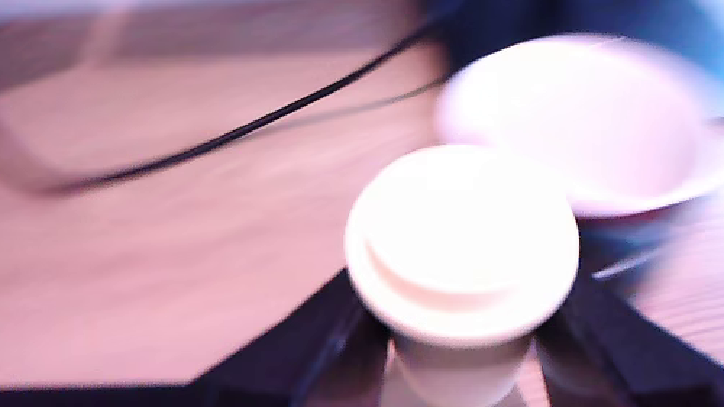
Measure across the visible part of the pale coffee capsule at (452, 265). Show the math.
Real span ≈ 3.1 cm
Opposite edges: (353, 207), (544, 320)
Span in pixels = √((544 − 353)² + (320 − 207)²) = 222 px
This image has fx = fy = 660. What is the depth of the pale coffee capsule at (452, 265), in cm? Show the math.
Depth = focal length × real span ÷ span in pixels = 660 × 3.1 ÷ 222 = 9.2 cm
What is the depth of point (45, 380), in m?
0.221
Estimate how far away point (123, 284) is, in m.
0.254
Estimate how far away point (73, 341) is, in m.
0.233
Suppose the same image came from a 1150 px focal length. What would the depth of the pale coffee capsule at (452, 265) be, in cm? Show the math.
Depth = focal length × real span ÷ span in pixels = 1150 × 3.1 ÷ 222 = 16.1 cm
